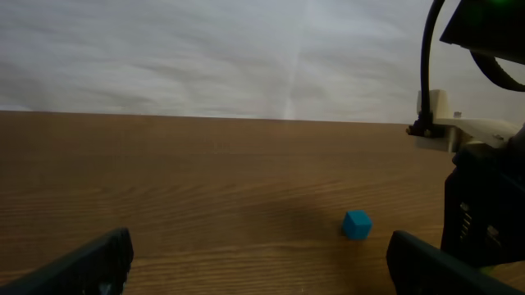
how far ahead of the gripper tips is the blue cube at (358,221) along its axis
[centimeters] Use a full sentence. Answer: Ignoring sideways offset, the blue cube at (358,221) is ahead of the fingertips along the tool axis by 21.0 centimeters.
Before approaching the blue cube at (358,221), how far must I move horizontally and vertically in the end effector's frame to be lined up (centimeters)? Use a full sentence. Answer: In the gripper frame, pointing the fingers straight at the blue cube at (358,221) calls for a shift of 12.2 centimeters to the right and 17.2 centimeters down.
